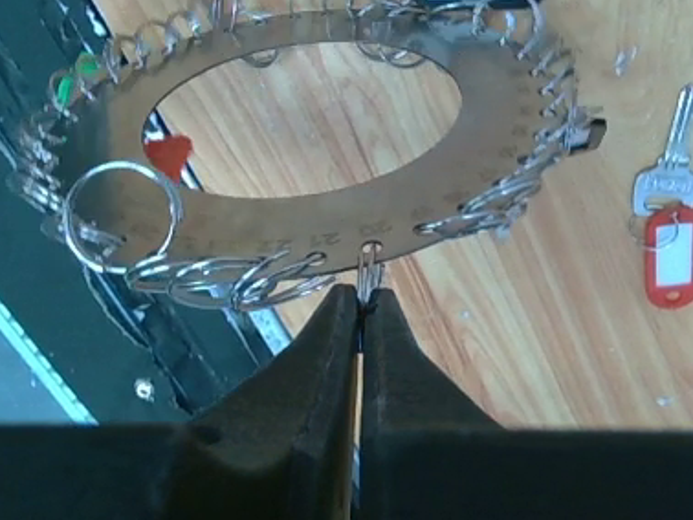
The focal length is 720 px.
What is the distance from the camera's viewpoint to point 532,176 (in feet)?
0.54

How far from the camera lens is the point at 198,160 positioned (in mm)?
288

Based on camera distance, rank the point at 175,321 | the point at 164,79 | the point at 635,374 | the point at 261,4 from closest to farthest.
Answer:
1. the point at 164,79
2. the point at 261,4
3. the point at 635,374
4. the point at 175,321

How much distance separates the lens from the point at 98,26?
265mm

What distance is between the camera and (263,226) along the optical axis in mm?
158

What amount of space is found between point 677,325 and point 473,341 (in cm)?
8.7

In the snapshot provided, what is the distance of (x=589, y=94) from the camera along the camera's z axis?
0.819 feet

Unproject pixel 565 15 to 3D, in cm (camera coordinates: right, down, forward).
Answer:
(7.6, -8.4, 23.6)

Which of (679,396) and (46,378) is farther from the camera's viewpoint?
(46,378)

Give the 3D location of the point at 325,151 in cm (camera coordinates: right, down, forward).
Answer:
(-0.8, -4.3, 27.7)

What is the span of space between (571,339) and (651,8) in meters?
0.14

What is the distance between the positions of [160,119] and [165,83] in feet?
0.18

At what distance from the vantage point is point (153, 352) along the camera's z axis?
342 millimetres

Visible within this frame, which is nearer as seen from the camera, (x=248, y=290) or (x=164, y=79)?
(x=248, y=290)

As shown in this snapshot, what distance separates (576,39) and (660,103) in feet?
0.13

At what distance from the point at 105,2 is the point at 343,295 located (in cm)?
17.9

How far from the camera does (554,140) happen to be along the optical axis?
169 millimetres

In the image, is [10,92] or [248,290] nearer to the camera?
[248,290]

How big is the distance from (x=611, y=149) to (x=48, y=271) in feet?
0.81

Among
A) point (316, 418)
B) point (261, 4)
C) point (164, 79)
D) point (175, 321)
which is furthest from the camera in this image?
point (175, 321)

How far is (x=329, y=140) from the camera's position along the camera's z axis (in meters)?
0.28

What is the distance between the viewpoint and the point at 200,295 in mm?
150

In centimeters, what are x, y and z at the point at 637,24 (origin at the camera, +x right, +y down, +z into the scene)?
(10.0, -8.1, 23.4)
